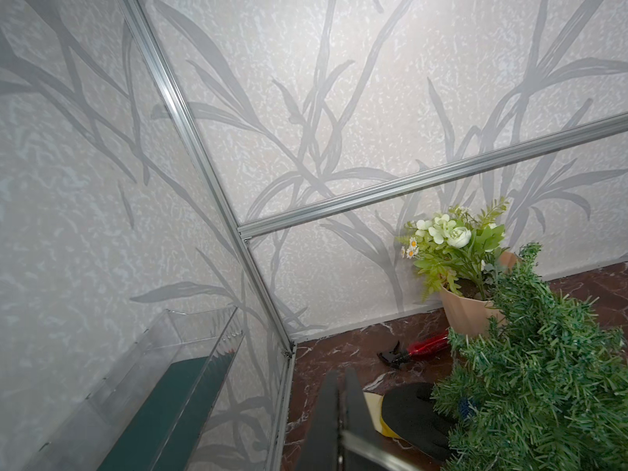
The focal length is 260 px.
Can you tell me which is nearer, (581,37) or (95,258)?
(95,258)

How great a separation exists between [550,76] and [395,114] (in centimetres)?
36.5

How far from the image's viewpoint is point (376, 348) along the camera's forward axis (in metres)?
0.73

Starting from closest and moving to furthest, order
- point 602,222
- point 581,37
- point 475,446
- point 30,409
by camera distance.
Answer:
point 30,409 → point 475,446 → point 581,37 → point 602,222

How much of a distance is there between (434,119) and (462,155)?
0.12 meters

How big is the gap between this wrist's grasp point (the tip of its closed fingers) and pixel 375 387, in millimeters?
635

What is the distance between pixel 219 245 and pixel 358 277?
15.74 inches

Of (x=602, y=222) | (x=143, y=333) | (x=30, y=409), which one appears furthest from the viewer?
(x=602, y=222)

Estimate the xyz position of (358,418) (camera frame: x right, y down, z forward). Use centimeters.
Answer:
(1.2, 4.6, 7.0)

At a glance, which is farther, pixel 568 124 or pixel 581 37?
pixel 568 124

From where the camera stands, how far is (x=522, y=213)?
2.283 ft

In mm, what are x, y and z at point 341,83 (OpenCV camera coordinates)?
(66, -326, 600)

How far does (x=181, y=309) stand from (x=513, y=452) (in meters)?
0.52

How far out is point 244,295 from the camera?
0.74m

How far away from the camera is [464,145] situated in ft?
2.09

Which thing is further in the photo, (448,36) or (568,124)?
(568,124)

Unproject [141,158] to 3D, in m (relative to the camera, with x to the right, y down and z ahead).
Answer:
(-0.307, -0.130, 0.503)

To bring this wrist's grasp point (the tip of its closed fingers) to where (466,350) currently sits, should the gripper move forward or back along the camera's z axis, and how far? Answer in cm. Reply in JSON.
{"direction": "forward", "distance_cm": 21.2}

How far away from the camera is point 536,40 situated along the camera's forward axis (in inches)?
21.29

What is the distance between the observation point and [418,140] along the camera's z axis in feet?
2.10

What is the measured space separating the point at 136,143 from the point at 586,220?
1.12 m

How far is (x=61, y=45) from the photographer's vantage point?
1.341ft

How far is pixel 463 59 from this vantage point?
0.57m

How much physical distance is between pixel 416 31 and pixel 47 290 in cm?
73.6

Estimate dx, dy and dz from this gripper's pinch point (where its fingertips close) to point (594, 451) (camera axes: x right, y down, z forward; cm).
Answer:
(27.2, 15.2, 14.6)

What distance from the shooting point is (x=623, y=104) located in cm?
57.3

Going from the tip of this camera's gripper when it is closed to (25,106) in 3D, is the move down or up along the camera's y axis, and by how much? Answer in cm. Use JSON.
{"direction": "up", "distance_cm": 19.3}
